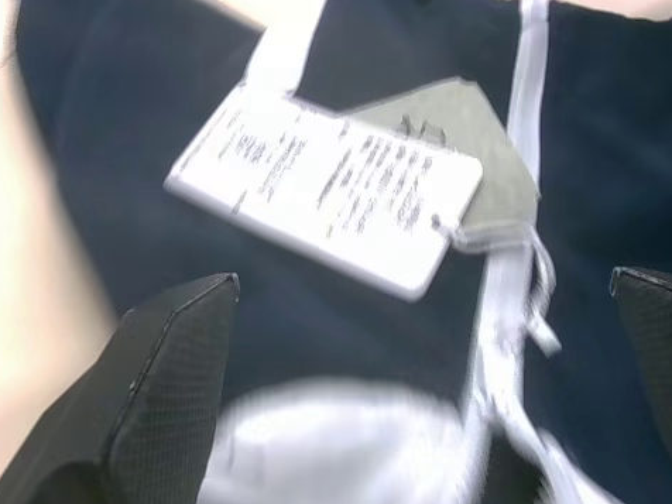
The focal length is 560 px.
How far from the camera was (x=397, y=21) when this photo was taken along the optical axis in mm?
255

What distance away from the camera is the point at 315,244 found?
0.175 meters

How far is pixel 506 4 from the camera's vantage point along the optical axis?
26.1 centimetres

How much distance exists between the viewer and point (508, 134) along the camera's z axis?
0.211 metres

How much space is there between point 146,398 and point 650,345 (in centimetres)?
7.7

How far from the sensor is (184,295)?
84 mm

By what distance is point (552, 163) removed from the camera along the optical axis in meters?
0.206

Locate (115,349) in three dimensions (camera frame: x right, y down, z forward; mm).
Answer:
(-27, 12, 71)

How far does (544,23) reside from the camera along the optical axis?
9.85 inches

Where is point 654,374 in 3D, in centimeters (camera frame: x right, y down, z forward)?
(5.1, 2.0, 8.7)

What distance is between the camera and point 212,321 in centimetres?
8.8

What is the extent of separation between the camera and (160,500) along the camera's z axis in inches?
2.63

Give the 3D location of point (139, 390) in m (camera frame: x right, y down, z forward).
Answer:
(-0.022, 0.016, 0.064)

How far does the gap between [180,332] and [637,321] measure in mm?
74
